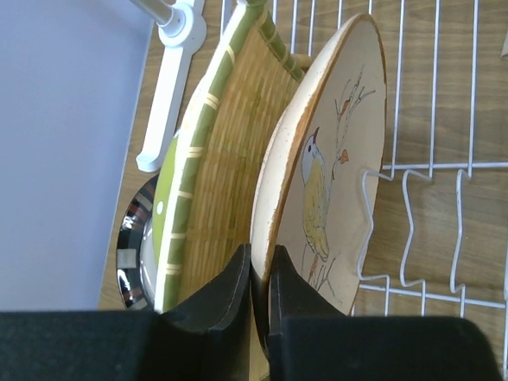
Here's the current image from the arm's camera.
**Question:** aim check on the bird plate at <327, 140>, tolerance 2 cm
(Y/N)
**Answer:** N

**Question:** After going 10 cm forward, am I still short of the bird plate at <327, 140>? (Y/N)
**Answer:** N

